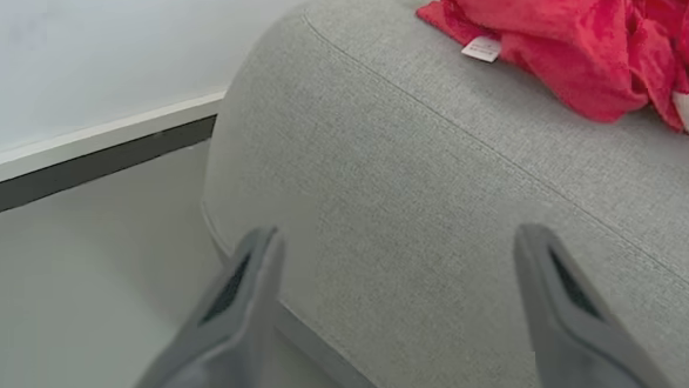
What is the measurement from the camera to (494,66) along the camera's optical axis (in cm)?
40.4

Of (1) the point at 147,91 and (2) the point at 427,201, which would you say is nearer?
(2) the point at 427,201

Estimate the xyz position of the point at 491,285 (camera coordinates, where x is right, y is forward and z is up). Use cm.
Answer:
(9.4, 36.2, -5.9)

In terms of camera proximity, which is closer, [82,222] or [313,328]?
[313,328]

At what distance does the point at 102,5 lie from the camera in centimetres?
57.5

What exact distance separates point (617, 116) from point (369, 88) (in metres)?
0.171

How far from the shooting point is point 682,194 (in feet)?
1.150

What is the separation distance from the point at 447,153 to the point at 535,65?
82 millimetres

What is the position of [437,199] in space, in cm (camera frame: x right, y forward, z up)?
(6.1, 37.5, -0.4)

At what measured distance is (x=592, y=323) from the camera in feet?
0.259

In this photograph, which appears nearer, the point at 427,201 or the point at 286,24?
the point at 427,201

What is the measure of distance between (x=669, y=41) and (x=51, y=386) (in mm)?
551

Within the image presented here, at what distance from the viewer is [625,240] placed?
33.5 cm

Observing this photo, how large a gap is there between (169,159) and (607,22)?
0.583m

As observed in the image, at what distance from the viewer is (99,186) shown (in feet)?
2.294

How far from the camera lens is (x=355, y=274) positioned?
427 mm

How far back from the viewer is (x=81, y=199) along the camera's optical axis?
2.221ft

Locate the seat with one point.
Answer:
[573, 242]
